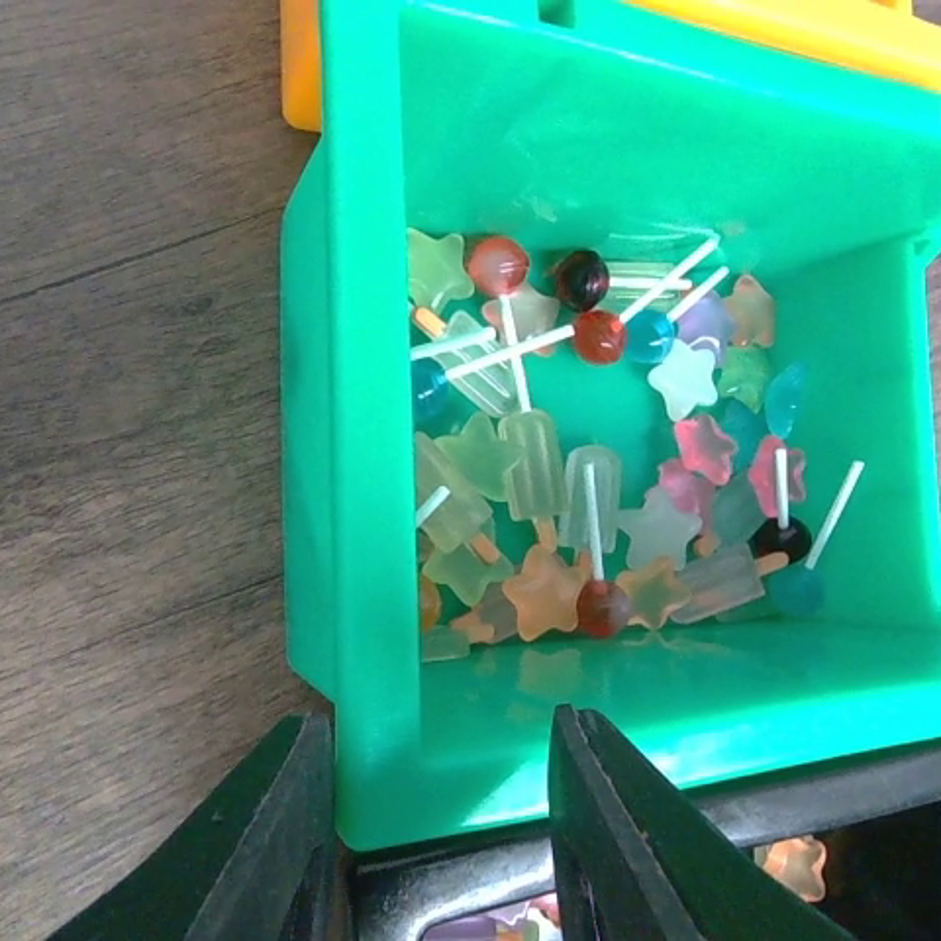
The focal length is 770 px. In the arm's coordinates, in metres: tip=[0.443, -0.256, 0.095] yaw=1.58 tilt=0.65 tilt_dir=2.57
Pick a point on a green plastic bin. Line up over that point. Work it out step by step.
Green plastic bin: at (353, 393)
Going straight down, the gripper lands at: (426, 746)
Offset right in the image ≈ -0.012 m
Offset up in the image ≈ 0.045 m
Image right, in the arm's axes = (cos(yaw), sin(yaw)) = (cos(1.58), sin(1.58)) = (-0.009, 1.000)
Image up, in the arm's axes = (-sin(yaw), cos(yaw)) = (-1.000, -0.009)
Move = offset right × image right + offset up × image up = -0.012 × (-0.009, 1.000) + 0.045 × (-1.000, -0.009) = (-0.045, -0.012) m
New position = tip + move = (0.443, -0.256) + (-0.045, -0.012) = (0.398, -0.268) m
Length of the move = √((-0.045)² + (-0.012)²) = 0.047 m
Lined up to begin with (within 0.02 m)? 0.047 ≥ 0.02, so no
